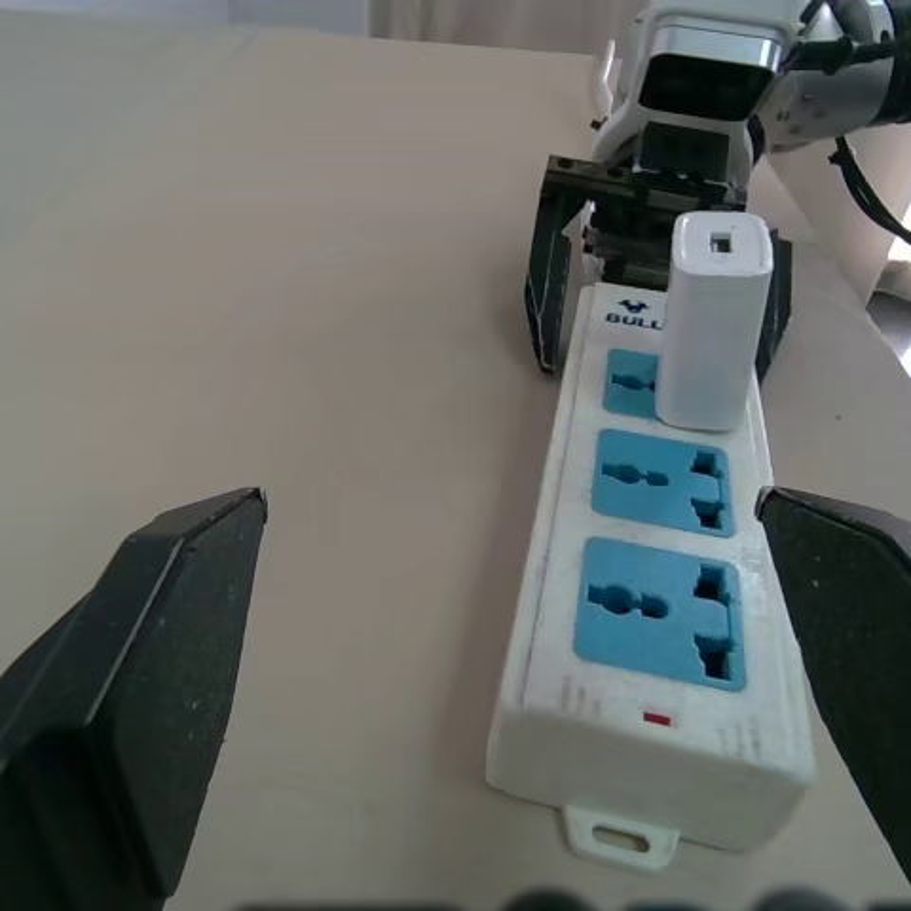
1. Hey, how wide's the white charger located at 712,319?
The white charger located at 712,319: about 0.9 inches.
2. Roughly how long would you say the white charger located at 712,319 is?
Roughly 2.2 inches.
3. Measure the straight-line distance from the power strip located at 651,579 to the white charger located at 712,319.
Roughly 2.6 inches in a straight line.
